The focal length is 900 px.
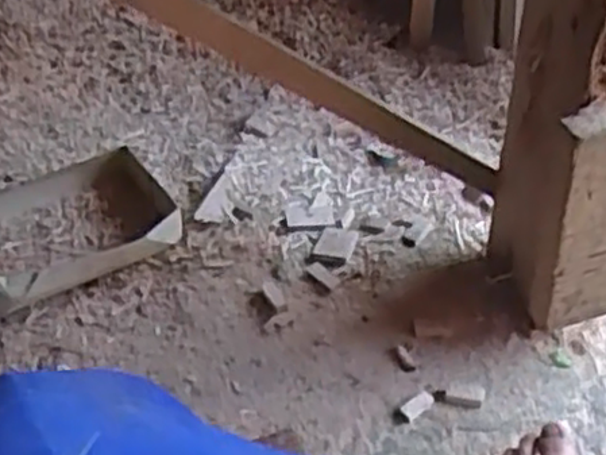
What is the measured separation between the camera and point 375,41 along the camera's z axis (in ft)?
4.274

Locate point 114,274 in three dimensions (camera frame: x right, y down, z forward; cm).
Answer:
(-19.6, 4.9, 93.1)

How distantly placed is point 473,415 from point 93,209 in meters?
0.461

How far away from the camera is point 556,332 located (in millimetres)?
912

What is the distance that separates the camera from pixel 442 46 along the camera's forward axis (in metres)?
1.273

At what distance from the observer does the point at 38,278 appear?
86.8 cm

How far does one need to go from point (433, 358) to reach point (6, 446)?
21.83 inches

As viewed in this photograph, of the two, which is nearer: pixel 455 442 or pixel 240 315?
pixel 455 442

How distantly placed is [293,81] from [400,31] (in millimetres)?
616

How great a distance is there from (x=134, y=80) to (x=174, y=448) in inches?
31.72

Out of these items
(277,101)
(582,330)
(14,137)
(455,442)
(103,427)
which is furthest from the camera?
(277,101)

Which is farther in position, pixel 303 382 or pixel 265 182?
pixel 265 182

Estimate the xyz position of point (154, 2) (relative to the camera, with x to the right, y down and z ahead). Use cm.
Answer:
(-10.9, -16.6, 65.9)

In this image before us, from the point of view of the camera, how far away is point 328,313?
0.925 metres

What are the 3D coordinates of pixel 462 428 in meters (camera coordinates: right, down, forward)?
(0.146, 0.184, 0.831)

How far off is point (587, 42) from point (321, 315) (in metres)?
0.380

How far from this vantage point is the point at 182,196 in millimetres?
1053

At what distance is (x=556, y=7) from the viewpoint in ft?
2.392

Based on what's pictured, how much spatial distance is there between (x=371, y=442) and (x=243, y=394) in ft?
0.418

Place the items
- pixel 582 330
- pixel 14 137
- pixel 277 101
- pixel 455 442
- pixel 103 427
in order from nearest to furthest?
pixel 103 427 < pixel 455 442 < pixel 582 330 < pixel 14 137 < pixel 277 101

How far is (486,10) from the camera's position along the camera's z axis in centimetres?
119.6

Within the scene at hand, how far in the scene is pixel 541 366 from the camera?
2.904ft

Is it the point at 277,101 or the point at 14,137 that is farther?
the point at 277,101
